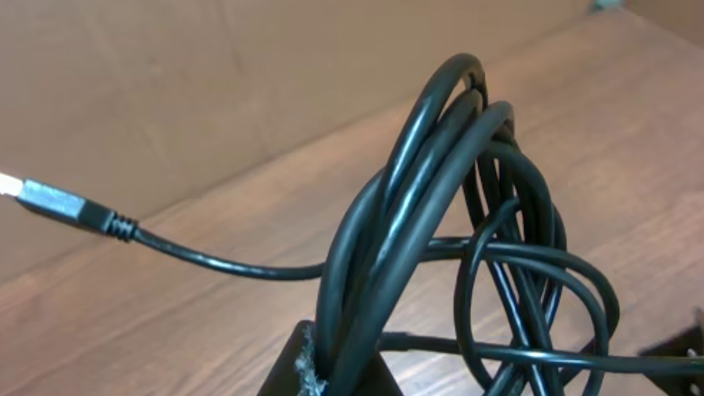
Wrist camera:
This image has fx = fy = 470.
[request] State how much farther from the camera pixel (x=407, y=105) is than pixel (x=59, y=230). Measure in cm. A rough figure will do.
[reply] 15 cm.
[request] How far away from the viewer does pixel (x=565, y=339) sit? Measure in cm. A rough figure will do.
[reply] 53 cm.
[request] From the camera's point of view, is pixel (x=567, y=296) more than 100 cm away? (Y/N)
[reply] N.
